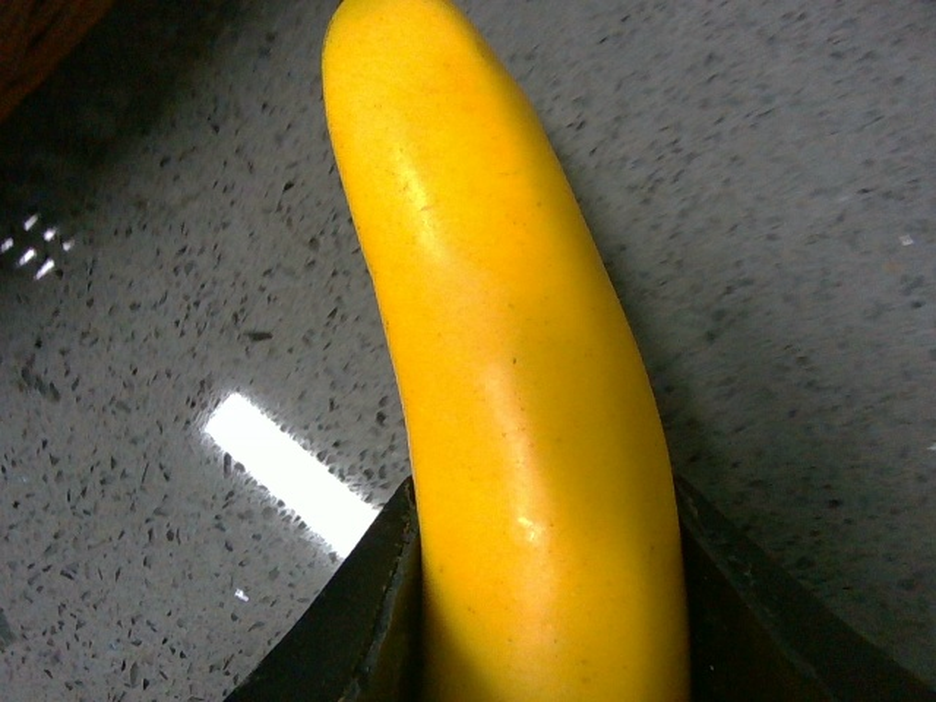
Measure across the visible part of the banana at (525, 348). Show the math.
True size ≈ 3.6 cm
Endpoints: (396, 371), (631, 330)
Apparent size = √((631 - 396)² + (371 - 330)²) = 239 px
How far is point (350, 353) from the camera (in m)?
0.14
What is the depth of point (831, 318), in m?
0.13
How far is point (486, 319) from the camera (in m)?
0.08
